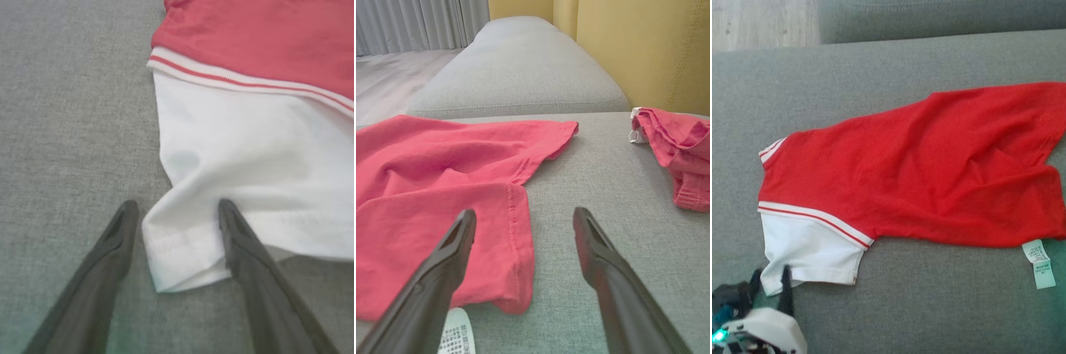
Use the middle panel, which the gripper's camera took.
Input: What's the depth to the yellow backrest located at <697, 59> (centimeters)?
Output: 47.8cm.
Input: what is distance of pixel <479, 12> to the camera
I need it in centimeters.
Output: 316.6cm.
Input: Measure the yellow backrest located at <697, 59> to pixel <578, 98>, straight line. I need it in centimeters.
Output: 23.0cm.
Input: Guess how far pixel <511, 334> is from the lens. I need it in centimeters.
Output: 13.3cm.
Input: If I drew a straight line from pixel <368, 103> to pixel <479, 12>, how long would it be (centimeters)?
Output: 223.0cm.
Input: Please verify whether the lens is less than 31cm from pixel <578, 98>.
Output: No.
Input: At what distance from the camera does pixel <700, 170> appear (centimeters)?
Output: 19.4cm.
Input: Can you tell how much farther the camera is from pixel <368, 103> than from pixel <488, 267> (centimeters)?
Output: 151.4cm.
